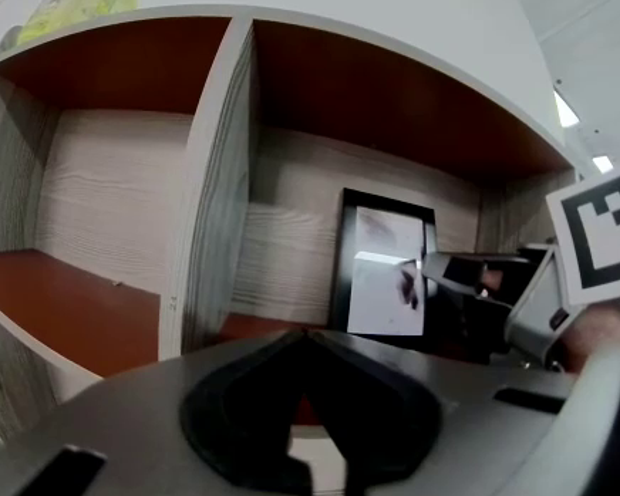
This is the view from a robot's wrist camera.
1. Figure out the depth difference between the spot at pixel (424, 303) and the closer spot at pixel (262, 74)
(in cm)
8.6cm
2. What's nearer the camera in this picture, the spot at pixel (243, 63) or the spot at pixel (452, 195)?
the spot at pixel (243, 63)
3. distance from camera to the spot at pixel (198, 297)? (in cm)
10.0cm
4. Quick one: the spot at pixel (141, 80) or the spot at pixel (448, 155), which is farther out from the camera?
the spot at pixel (448, 155)
